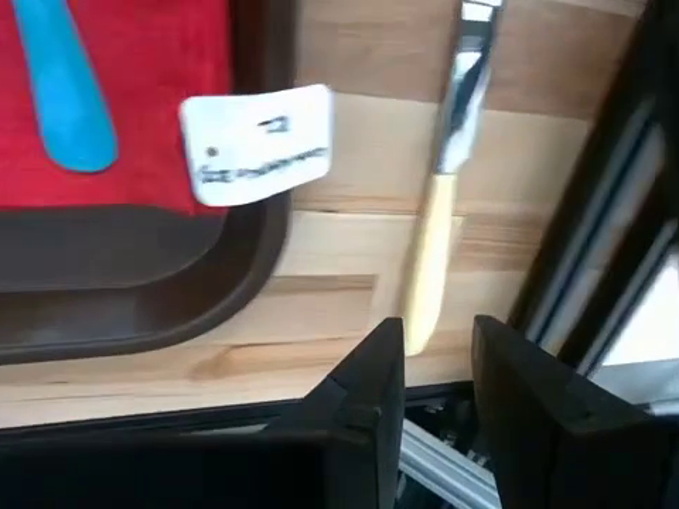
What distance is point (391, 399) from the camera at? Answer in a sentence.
The depth of point (391, 399) is 69 millimetres.
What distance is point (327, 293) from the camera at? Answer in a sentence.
The depth of point (327, 293) is 231 millimetres.
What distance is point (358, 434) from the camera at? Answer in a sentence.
The depth of point (358, 434) is 55 millimetres.
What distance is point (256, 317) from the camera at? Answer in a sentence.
The depth of point (256, 317) is 232 millimetres.
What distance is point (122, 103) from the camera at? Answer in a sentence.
The depth of point (122, 103) is 150 millimetres.
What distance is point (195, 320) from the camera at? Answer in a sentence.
The depth of point (195, 320) is 193 millimetres.
